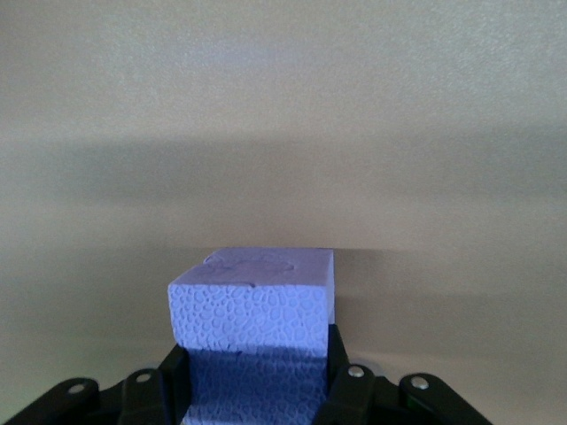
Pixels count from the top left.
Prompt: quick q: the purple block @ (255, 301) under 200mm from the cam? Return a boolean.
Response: true

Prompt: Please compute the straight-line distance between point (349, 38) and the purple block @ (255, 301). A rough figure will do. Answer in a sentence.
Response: The actual distance between point (349, 38) and the purple block @ (255, 301) is close to 113mm.

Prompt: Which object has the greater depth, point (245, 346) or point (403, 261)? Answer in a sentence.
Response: Of point (245, 346) and point (403, 261), the camera is farther from point (403, 261).

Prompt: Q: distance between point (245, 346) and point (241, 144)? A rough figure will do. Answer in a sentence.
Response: The direct distance between point (245, 346) and point (241, 144) works out to 90mm.

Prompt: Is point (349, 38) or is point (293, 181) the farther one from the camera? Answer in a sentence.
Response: Measured from the camera, the farther of point (349, 38) and point (293, 181) is point (293, 181).

